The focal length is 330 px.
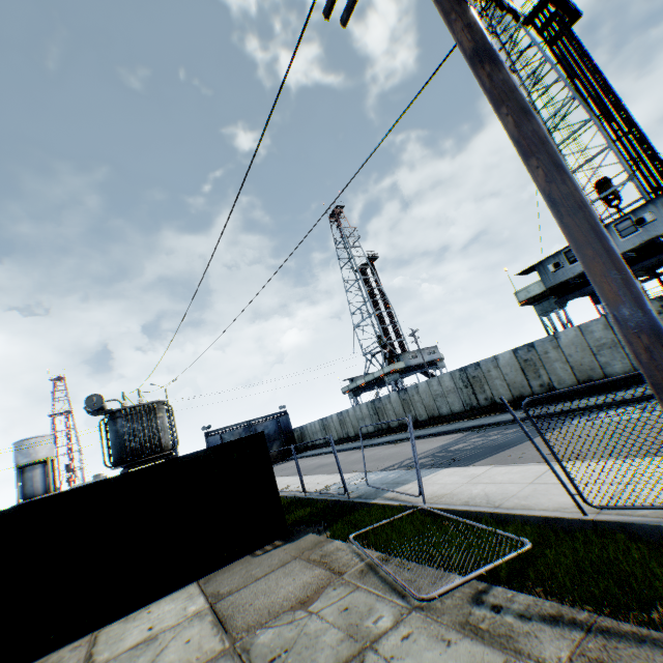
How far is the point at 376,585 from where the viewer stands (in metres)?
5.30

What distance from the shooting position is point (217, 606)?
642 centimetres

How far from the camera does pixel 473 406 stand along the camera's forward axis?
2234 centimetres

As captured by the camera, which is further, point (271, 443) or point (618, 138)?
point (271, 443)

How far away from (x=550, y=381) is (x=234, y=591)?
59.5ft

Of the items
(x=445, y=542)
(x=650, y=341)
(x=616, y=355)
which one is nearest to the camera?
(x=650, y=341)

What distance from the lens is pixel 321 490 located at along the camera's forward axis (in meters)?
14.1

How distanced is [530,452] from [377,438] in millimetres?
20376

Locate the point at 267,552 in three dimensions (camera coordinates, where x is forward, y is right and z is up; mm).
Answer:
(8602, -1653, -5739)

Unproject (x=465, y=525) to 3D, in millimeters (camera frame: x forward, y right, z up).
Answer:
(6453, 2611, -3781)

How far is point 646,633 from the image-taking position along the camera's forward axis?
3.01 metres

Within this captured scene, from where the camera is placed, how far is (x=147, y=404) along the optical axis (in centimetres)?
1761

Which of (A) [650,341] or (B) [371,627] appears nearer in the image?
(A) [650,341]

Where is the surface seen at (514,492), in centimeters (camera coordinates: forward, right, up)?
(728, 402, -354)

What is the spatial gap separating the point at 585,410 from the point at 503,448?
4.88 metres

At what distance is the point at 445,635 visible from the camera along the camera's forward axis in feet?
12.4

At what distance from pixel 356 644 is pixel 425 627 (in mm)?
873

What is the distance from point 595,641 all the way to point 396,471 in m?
10.6

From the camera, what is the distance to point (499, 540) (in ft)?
18.4

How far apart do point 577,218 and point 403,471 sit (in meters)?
12.4

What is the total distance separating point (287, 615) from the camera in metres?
5.27

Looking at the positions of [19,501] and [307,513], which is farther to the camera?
[19,501]

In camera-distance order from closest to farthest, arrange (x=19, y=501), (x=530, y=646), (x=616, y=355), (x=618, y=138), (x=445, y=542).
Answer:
(x=530, y=646)
(x=445, y=542)
(x=616, y=355)
(x=618, y=138)
(x=19, y=501)
